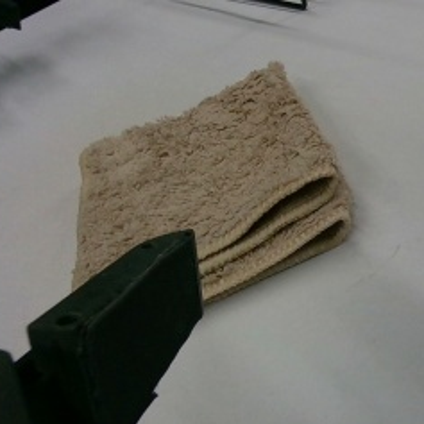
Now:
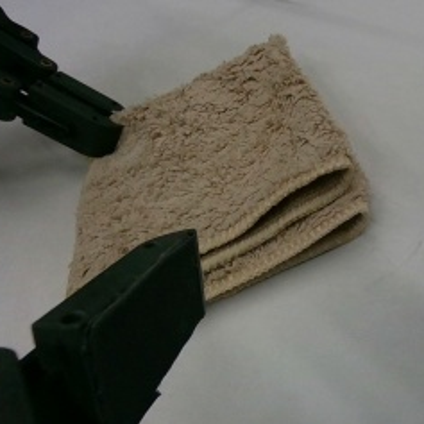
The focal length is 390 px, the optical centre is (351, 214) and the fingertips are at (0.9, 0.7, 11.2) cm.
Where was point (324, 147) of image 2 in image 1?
[312, 157]
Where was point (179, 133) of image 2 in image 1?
[183, 152]
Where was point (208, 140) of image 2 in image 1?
[207, 155]
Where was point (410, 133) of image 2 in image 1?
[393, 145]
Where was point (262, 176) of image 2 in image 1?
[256, 186]
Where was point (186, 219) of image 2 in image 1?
[186, 226]
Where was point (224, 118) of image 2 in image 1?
[223, 135]
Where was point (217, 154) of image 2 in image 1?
[215, 167]
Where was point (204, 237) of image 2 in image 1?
[203, 243]
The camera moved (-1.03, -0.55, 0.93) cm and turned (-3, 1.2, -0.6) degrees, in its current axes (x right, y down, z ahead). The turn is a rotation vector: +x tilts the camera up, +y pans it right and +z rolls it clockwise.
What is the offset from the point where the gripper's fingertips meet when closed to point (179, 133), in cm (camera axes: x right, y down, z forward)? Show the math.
Same point in image 1: (183, 152)
Lens distortion: small
Without the rotation = (183, 152) rotated by (3, -1.2, 0.6) degrees = (172, 128)
Parallax in x = 172 - 179 = -7 px, too small to triangulate
Depth ≈ 19.1 cm
Right of the camera = (x - centre x) * depth / focal length = (179 - 351) * 19.1 / 390 = -8.4 cm
Down from the camera = (y - centre y) * depth / focal length = (133 - 214) * 19.1 / 390 = -4.0 cm
From the fingertips = (right, down, depth) - fingertips = (-8.4, -4.0, 19.1) - (0.9, 0.7, 11.2) = (-9.3, -4.7, 7.9) cm
Is that point where the fingertips would close? no
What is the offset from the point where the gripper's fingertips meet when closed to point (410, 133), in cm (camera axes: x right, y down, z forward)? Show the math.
Same point in image 1: (393, 145)
Lens distortion: small
Without the rotation = (393, 145) rotated by (3, -1.2, 0.6) degrees = (386, 124)
Parallax in x = 386 - 410 = -24 px
Pixels from centre = 386 - 351 = 35 px
Depth = (focal length * move right - pixels from centre * move ahead) / parallax = (390 * (-1.03) - 35 * 0.93) / (-24) = (-401.7 - 32.55) / (-24) = -434.25 / (-24) = 18.1 cm
Right of the camera = (x - centre x) * depth / focal length = (410 - 351) * 18.1 / 390 = 2.7 cm
Down from the camera = (y - centre y) * depth / focal length = (133 - 214) * 18.1 / 390 = -3.8 cm
From the fingertips = (right, down, depth) - fingertips = (2.7, -3.8, 18.1) - (0.9, 0.7, 11.2) = (1.8, -4.5, 6.9) cm
Is that point where the fingertips would close? no
